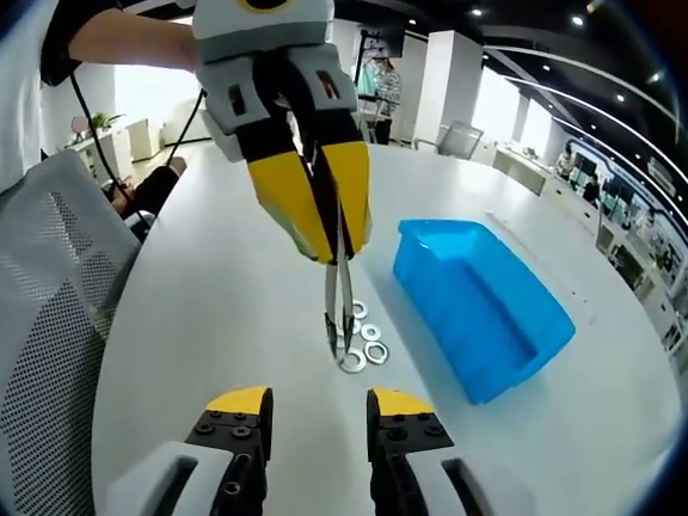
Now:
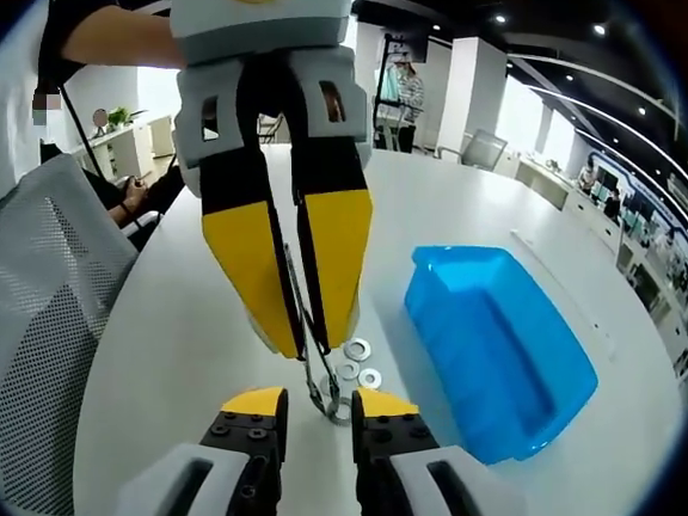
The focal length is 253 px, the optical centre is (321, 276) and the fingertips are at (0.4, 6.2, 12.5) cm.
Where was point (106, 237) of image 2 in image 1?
[110, 227]
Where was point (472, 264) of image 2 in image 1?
[450, 236]
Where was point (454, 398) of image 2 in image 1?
[446, 347]
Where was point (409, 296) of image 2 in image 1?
[397, 265]
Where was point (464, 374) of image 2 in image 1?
[452, 327]
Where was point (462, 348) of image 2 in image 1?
[448, 306]
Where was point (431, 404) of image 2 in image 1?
[427, 351]
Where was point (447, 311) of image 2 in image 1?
[431, 274]
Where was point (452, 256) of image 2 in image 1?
[432, 229]
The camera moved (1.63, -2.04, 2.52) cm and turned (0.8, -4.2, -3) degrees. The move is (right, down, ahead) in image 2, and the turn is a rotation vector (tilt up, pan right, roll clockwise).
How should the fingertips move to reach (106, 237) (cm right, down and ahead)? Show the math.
Same point in image 1: (110, 227)
Lens distortion: too large to triangulate
Depth ≈ 19.5 cm
Right of the camera ≈ -22.9 cm
Down from the camera ≈ -4.2 cm
From the fingertips = (right, down, depth) − fingertips = (-22.9, -4.2, 19.5) − (0.4, 6.2, 12.5) = (-23.3, -10.4, 7.0) cm
If I closed now, would that point be between the fingertips? no
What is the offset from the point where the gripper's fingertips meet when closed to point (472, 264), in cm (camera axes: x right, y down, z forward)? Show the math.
Same point in image 1: (450, 236)
Lens distortion: too large to triangulate
Depth ≈ 20.6 cm
Right of the camera ≈ 14.1 cm
Down from the camera ≈ -1.1 cm
From the fingertips = (right, down, depth) − fingertips = (14.1, -1.1, 20.6) − (0.4, 6.2, 12.5) = (13.7, -7.3, 8.1) cm
If I closed now, would that point be between the fingertips? no
